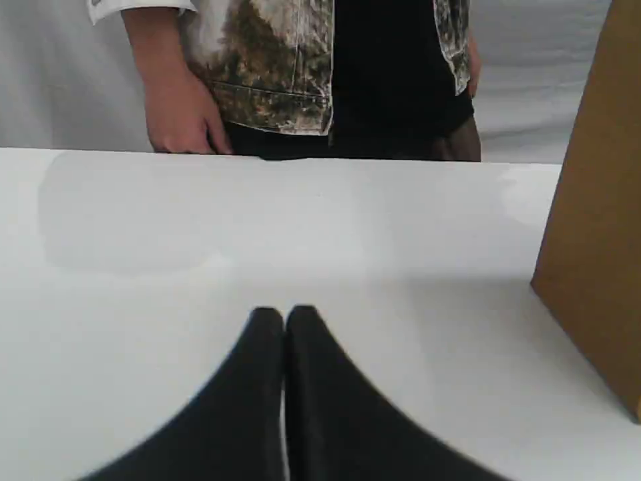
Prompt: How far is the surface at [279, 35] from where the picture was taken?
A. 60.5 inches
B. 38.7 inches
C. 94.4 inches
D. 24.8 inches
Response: D

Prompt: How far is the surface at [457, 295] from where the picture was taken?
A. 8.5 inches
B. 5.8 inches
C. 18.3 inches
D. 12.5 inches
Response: C

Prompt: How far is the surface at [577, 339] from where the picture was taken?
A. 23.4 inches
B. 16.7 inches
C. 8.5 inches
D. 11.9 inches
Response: B

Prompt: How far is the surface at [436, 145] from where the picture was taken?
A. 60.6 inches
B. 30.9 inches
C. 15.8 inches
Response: B

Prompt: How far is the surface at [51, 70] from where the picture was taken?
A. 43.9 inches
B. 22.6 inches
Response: A

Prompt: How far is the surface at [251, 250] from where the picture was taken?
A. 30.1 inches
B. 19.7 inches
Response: B

